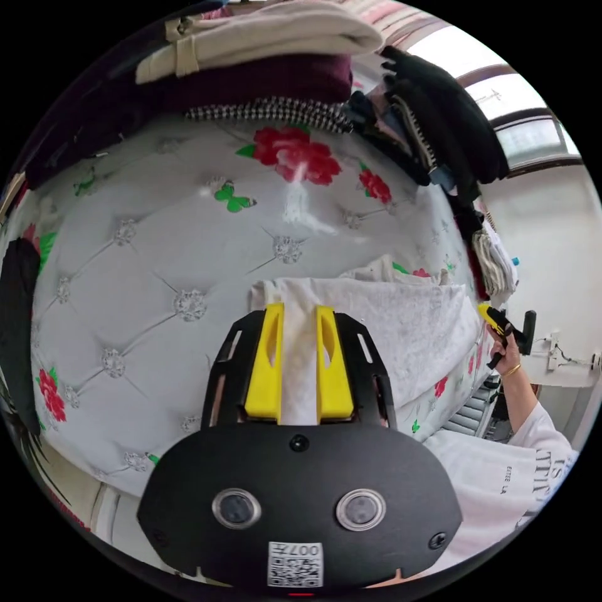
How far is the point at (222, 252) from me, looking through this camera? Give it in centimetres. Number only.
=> 16.9
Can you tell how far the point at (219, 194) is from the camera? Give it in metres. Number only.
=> 0.167
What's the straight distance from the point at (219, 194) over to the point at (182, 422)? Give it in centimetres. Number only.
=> 26.0
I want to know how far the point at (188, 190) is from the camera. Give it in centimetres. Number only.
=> 15.2
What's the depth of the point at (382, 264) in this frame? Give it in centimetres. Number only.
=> 24.8
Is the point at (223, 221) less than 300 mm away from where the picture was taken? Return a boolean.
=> true
